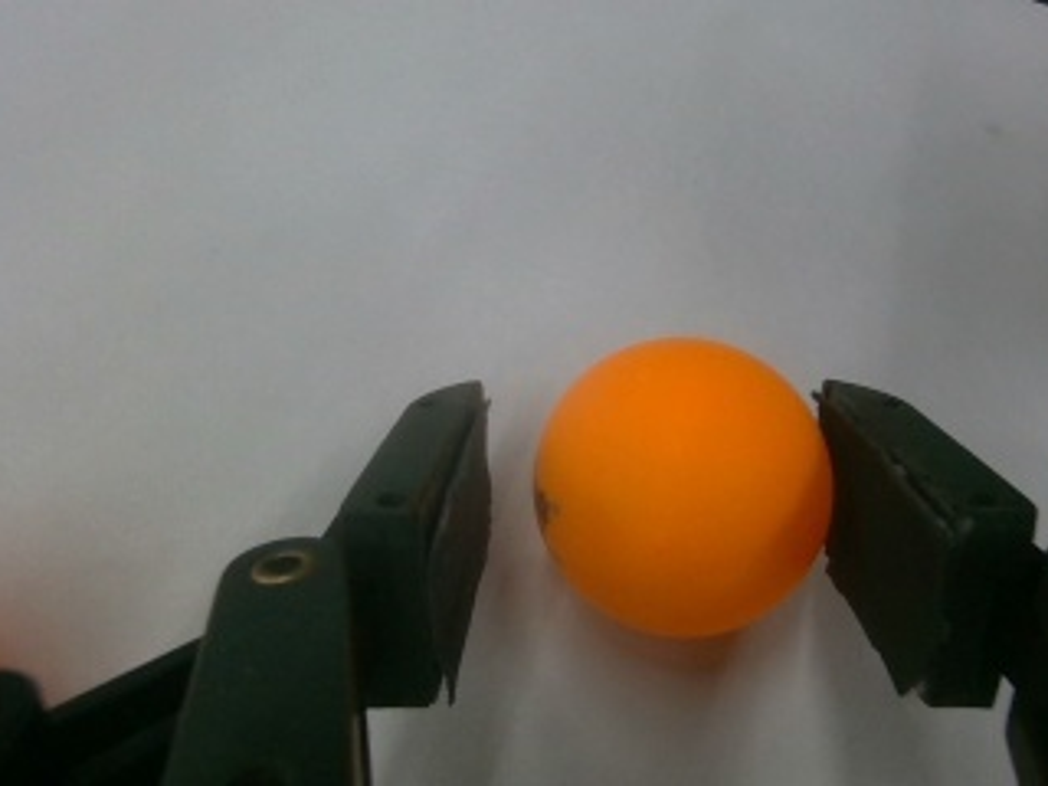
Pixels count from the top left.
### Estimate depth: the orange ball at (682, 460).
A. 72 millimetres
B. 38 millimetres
A

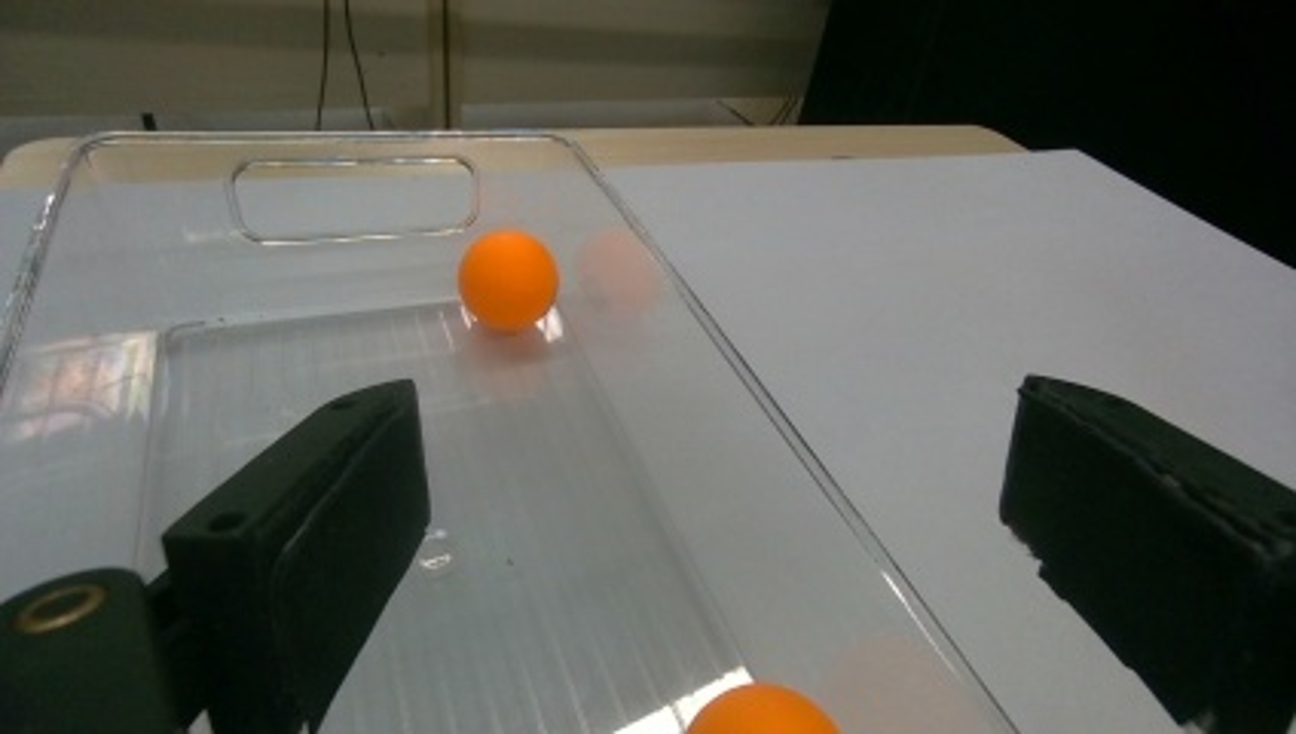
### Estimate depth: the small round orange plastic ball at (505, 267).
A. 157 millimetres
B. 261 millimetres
B

